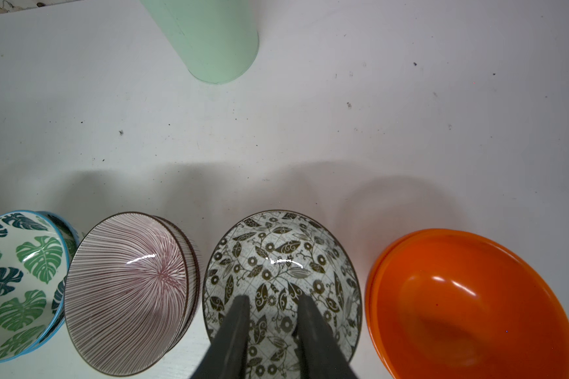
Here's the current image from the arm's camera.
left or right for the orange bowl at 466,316 right
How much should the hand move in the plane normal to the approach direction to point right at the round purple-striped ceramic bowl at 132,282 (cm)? 13.3 centimetres left / 8.9 centimetres down
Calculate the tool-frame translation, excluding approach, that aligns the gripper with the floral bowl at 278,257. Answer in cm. 0.9 centimetres right / 6.4 centimetres down
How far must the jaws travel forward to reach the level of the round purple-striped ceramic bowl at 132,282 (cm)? 8.8 centimetres
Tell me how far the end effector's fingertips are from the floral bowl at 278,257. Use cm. 11.4 centimetres
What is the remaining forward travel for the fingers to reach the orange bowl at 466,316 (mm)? 52 millimetres
